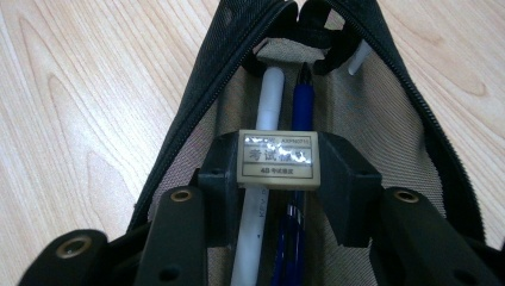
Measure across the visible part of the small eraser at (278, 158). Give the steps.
Actual size ≈ 2.2 cm
Edges: (278, 188), (279, 131)
Size in the image = √((279 - 278)² + (188 - 131)²) = 57 px
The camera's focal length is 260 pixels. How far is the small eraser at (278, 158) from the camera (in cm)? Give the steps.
Distance from the camera = focal length · actual size / size in the image = 260 · 2.2 / 57 = 10.0 cm
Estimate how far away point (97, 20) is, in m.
0.173
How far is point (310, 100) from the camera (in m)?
0.151
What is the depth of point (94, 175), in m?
0.150
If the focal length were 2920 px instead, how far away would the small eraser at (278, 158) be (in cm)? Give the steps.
Distance from the camera = focal length · actual size / size in the image = 2920 · 2.2 / 57 = 112.7 cm
